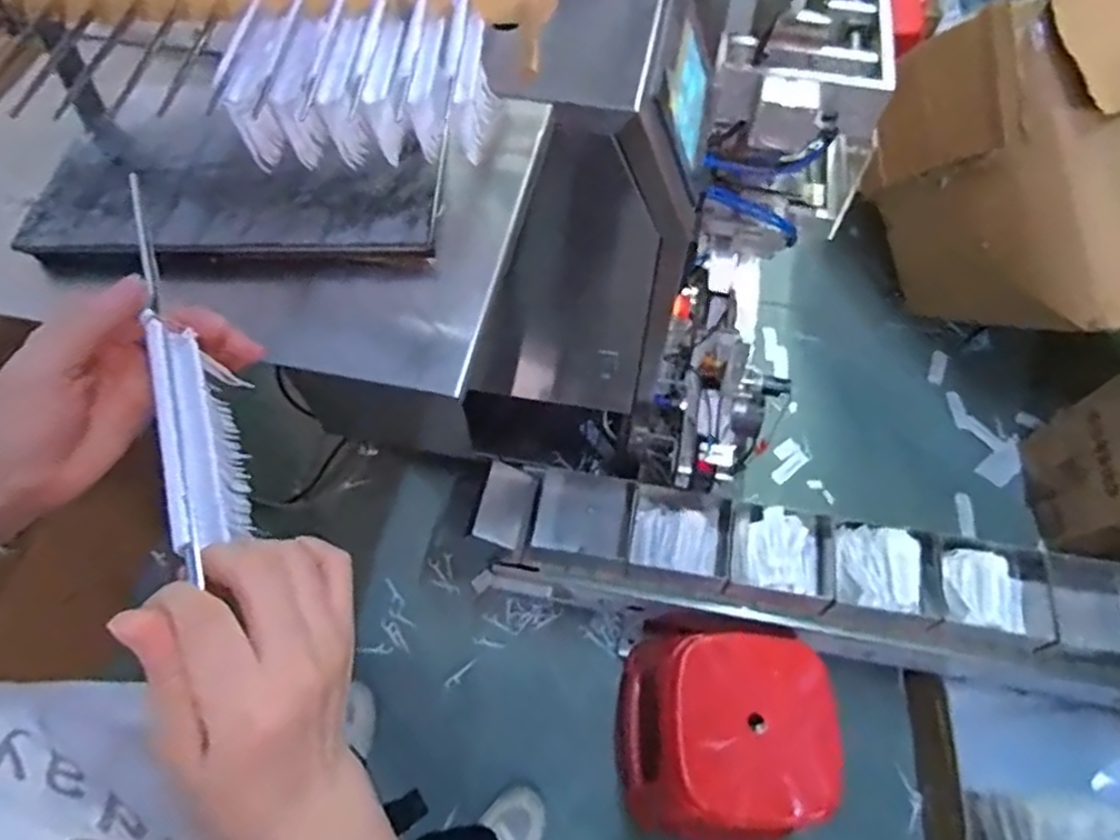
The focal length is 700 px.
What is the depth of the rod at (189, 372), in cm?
35.8
